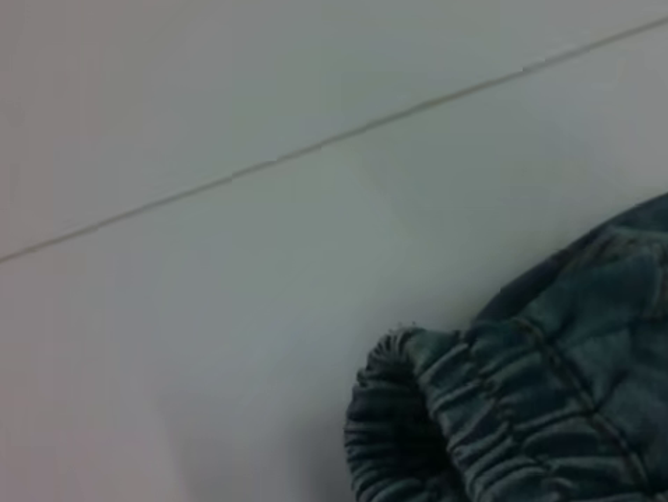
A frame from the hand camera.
Point (189, 365) or point (327, 0), farther from camera? Answer in JSON.
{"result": "point (327, 0)"}

Can you tell me which is farther away, point (270, 125) or point (305, 274)? Answer in JSON.
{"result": "point (270, 125)"}

Is point (552, 59) farther from the camera than point (292, 382), or is it the other way around? Answer in JSON.
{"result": "point (552, 59)"}

At what distance from the camera does point (178, 273) appear (centimetres)? Answer in JSON.
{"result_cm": 32.9}

What's the spatial distance between point (327, 0) and point (552, 59) (centimetres)? Answer in JSON.
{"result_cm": 11.8}

